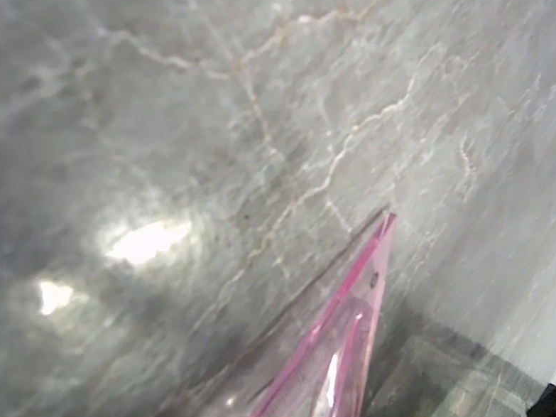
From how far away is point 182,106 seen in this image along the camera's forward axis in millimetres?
68

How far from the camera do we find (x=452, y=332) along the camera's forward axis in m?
0.18

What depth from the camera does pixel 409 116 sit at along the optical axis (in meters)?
0.11

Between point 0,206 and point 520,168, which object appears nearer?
point 0,206

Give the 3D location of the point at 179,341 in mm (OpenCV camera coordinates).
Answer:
(-17, 21, 81)

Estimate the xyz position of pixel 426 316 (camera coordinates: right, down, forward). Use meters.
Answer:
(0.048, 0.033, 0.154)

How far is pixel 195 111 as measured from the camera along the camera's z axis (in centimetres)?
6.9

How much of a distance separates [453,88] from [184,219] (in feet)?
0.26

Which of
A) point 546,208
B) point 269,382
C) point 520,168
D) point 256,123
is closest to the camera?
point 256,123

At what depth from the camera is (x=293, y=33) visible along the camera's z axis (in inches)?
3.06

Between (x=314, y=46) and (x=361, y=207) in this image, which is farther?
(x=361, y=207)

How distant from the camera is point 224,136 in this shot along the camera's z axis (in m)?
0.07

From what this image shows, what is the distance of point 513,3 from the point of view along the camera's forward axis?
0.13 m

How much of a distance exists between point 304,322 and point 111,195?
57 mm

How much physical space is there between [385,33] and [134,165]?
0.185 feet

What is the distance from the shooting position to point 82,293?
0.07 m

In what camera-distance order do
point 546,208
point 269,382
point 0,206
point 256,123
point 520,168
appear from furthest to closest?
1. point 546,208
2. point 520,168
3. point 269,382
4. point 256,123
5. point 0,206

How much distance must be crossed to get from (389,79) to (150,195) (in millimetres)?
57

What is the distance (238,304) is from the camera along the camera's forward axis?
0.09 metres

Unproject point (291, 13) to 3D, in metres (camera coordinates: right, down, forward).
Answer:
(0.002, -0.029, 0.076)

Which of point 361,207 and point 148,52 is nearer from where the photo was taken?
point 148,52

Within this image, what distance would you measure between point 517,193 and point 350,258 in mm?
102

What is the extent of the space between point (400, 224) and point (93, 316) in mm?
81
